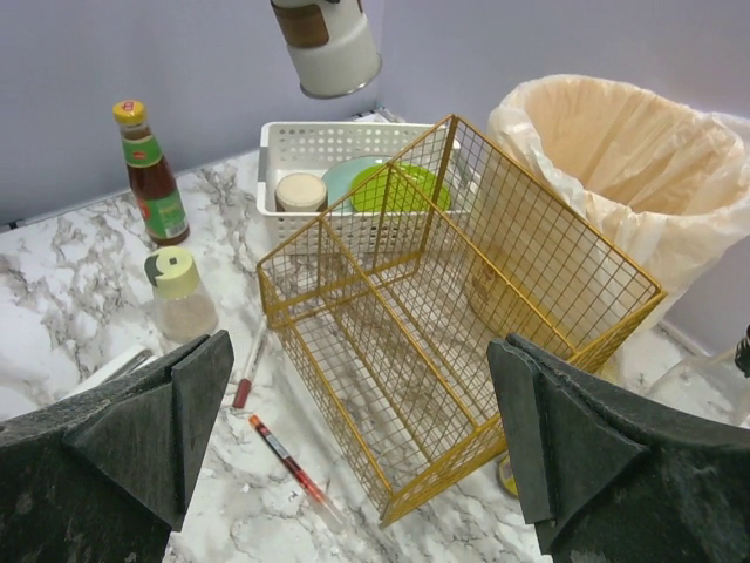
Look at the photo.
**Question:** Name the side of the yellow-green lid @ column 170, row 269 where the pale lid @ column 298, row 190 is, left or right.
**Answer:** Right.

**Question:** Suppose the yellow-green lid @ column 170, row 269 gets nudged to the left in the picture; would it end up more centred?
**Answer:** No.

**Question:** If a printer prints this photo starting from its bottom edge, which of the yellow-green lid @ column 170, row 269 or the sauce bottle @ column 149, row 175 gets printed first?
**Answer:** The yellow-green lid.

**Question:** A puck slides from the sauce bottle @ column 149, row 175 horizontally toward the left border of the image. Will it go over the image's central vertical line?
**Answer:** No.

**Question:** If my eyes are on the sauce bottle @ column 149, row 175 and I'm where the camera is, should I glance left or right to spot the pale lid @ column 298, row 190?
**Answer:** Right.

